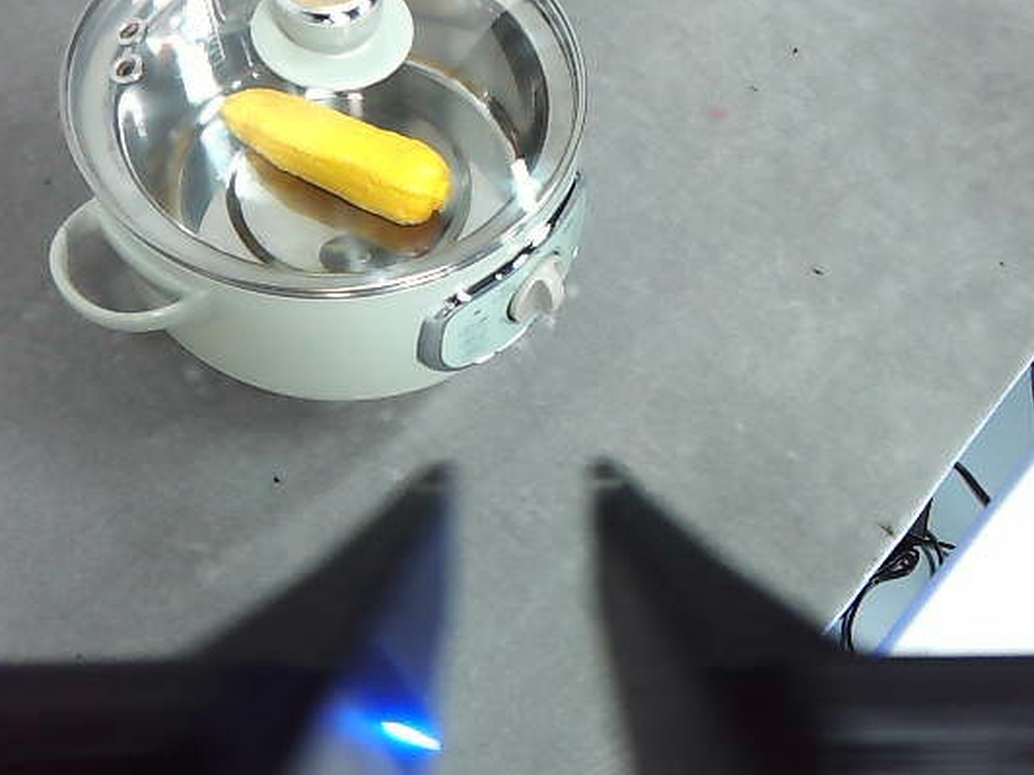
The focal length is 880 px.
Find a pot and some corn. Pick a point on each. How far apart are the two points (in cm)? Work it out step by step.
Pot: pixel (310, 356), depth ≈ 41.6 cm
Corn: pixel (339, 154), depth ≈ 45.6 cm
Difference in the image plane ≈ 10.3 cm
Depth difference = 45.6 − 41.6 = 4.0 cm
Straight-line distance = √(difference in the image plane² + depth difference²) = √(10.3² + 4.0²) = 11.0 cm
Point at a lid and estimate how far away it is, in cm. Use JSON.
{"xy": [477, 26], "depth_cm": 48.4}
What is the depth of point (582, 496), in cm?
47.5
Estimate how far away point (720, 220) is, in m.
0.564
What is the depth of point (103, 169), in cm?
38.4
